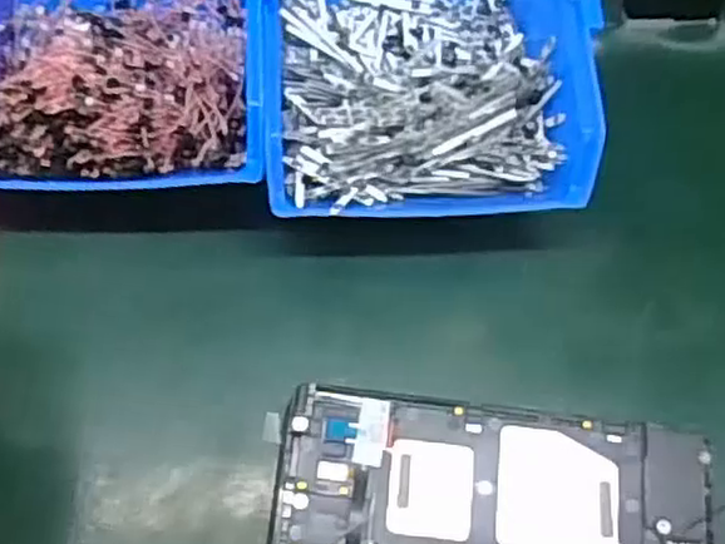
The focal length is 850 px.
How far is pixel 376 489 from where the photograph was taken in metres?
0.295

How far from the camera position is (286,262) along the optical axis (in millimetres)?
346

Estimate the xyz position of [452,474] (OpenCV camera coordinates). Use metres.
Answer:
(0.032, 0.072, 0.301)

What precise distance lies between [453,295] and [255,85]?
0.119 m

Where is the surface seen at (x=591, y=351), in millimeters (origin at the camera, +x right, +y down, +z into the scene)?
(94, 33, 354)

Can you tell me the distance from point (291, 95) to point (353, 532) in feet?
0.538

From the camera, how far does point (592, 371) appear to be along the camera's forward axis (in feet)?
1.154

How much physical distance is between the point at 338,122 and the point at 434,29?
0.080 m

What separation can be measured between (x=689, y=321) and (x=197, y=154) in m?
0.214

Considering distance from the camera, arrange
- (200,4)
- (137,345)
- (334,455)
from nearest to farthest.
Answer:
(334,455)
(137,345)
(200,4)

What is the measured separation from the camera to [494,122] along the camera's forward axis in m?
0.346

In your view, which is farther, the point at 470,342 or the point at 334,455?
the point at 470,342

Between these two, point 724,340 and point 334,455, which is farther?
point 724,340

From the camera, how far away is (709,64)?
1.343ft

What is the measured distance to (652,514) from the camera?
11.74 inches

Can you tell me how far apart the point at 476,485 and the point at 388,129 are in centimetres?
14.2

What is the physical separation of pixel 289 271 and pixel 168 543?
4.51 inches

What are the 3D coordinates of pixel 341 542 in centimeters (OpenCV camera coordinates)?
(-0.7, 9.2, 28.7)

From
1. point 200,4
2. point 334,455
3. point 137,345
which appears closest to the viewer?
point 334,455

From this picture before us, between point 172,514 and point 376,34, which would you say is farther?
point 376,34

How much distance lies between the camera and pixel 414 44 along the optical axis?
1.251 ft

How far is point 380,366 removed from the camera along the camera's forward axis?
1.134 ft

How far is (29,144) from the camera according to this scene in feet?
1.034
